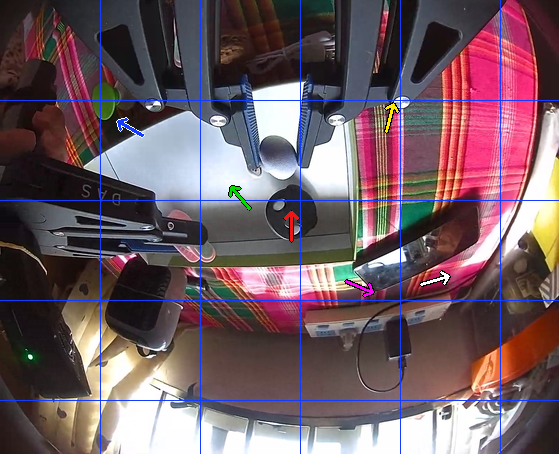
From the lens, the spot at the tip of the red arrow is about 17.3 centimeters away.
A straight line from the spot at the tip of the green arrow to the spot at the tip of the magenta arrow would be 24.3 centimeters long.
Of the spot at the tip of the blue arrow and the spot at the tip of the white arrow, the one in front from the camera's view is the spot at the tip of the blue arrow.
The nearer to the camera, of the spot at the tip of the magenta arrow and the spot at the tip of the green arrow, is the spot at the tip of the green arrow.
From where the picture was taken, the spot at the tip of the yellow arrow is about 6.4 centimeters away.
